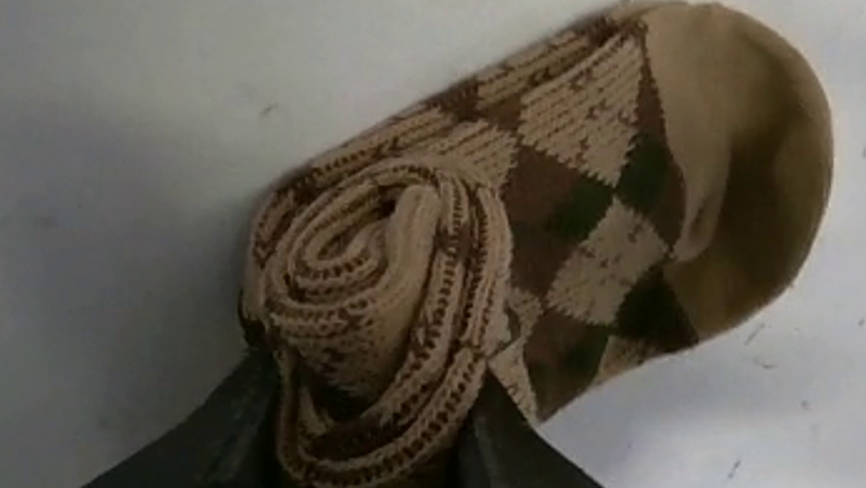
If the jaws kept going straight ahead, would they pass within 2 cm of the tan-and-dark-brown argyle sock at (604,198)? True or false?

False.

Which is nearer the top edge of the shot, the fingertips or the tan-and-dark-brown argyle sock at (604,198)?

The tan-and-dark-brown argyle sock at (604,198).

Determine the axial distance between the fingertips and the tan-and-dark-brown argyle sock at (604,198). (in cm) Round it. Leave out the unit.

4

